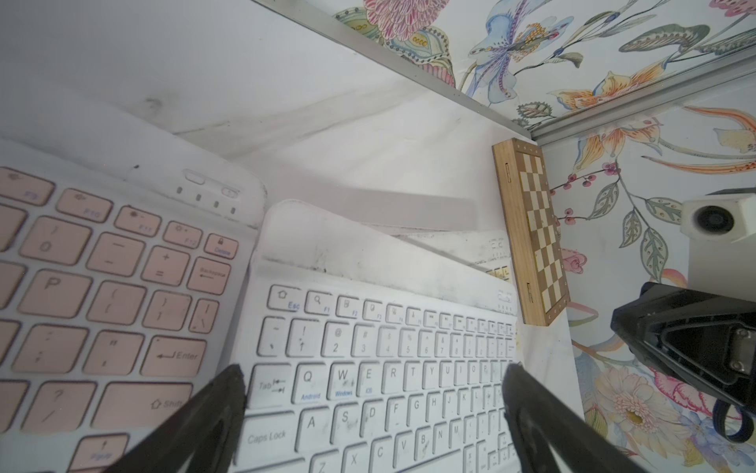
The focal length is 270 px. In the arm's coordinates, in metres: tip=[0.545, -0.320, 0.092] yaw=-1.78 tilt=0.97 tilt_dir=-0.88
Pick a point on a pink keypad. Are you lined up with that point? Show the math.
Pink keypad: pixel (102, 287)
Where the gripper would land if it went straight down: (330, 365)
Gap right in the image ~ -0.078 m
Gap up in the image ~ 0.031 m
Image right, in the arm's axes = (cos(yaw), sin(yaw)) = (cos(-1.78), sin(-1.78)) = (-0.208, -0.978)
Image up, in the arm's axes = (-sin(yaw), cos(yaw)) = (0.978, -0.208)
Move = gap right * image right + gap up * image up = -0.078 * (-0.208, -0.978) + 0.031 * (0.978, -0.208) = (0.047, 0.070) m
Goal = tip + move = (0.545, -0.320) + (0.047, 0.070) = (0.592, -0.250) m
Distance to move = sqrt(0.047**2 + 0.070**2) = 0.084 m
Lined up (within 0.02 m)? 0.084 >= 0.02, so no
